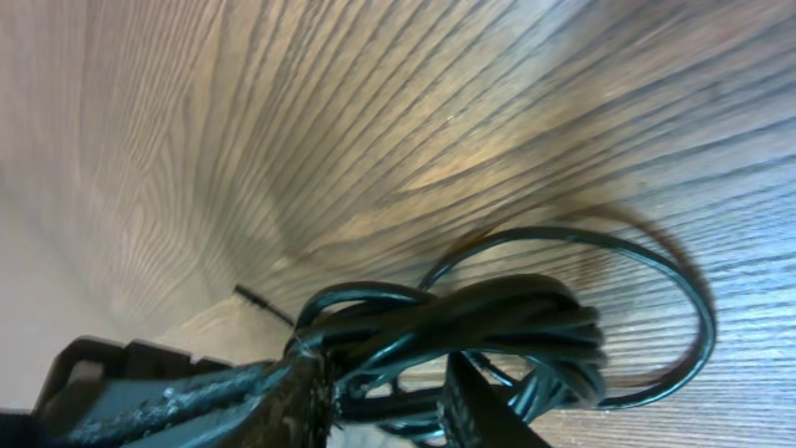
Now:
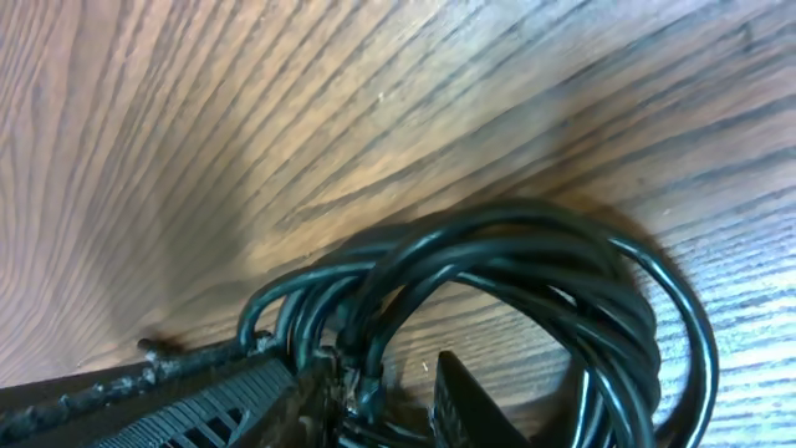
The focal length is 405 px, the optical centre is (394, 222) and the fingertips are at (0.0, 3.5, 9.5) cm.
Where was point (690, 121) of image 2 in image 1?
[677, 145]
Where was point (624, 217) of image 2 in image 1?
[630, 208]
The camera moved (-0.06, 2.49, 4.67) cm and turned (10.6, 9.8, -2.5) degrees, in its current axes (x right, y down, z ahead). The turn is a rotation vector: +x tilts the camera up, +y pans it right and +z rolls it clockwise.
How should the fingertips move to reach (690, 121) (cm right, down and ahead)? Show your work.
Match in image 1: (677, 145)
Lens distortion: small
Corrected for the turn = (677, 145) rotated by (-10.6, -9.8, 2.5) degrees = (582, 234)
Parallax in y = 234 - 121 = 113 px
Pixels from centre = 234 - 222 = 12 px
Depth = (focal length · move down - pixels from centre · move ahead) / parallax = (405 · 2.49 - 12 · 4.67) / 113 = (1008.45 - 56.04) / 113 = 952.41 / 113 = 8.4 cm
Right of the camera = (x - centre x) · depth / focal length = (690 - 394) · 8.4 / 405 = 6.1 cm
Down from the camera = (y - centre y) · depth / focal length = (121 - 222) · 8.4 / 405 = -2.1 cm
From the fingertips = (right, down, depth) - fingertips = (6.1, -2.1, 8.4) - (0.0, 3.5, 9.5) = (6.1, -5.6, -1.1) cm
Between the fingers? no
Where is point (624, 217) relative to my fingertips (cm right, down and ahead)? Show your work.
Match in image 1: (630, 208)
Lens distortion: small
Corrected for the turn = (630, 208) rotated by (-10.6, -9.8, 2.5) degrees = (546, 290)
Parallax in x = 546 - 624 = -78 px
Pixels from centre = 546 - 394 = 152 px
Depth = (focal length · move right - pixels from centre · move ahead) / parallax = (405 · (-0.06) - 152 · 4.67) / (-78) = (-24.3 - 709.84) / (-78) = -734.14 / (-78) = 9.4 cm
Right of the camera = (x - centre x) · depth / focal length = (624 - 394) · 9.4 / 405 = 5.3 cm
Down from the camera = (y - centre y) · depth / focal length = (217 - 222) · 9.4 / 405 = -0.1 cm
From the fingertips = (right, down, depth) - fingertips = (5.3, -0.1, 9.4) - (0.0, 3.5, 9.5) = (5.3, -3.6, -0.1) cm
Between the fingers? no
